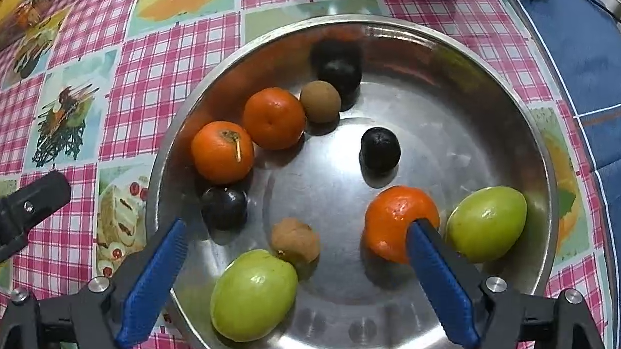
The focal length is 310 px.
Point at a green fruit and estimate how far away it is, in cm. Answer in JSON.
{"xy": [252, 296], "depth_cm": 12.7}
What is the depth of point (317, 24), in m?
0.19
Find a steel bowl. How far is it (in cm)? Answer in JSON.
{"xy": [361, 346], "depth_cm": 14.0}
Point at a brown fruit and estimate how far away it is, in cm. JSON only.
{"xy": [294, 240], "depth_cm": 14.9}
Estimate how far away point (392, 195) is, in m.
0.14
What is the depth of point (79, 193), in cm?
20.1
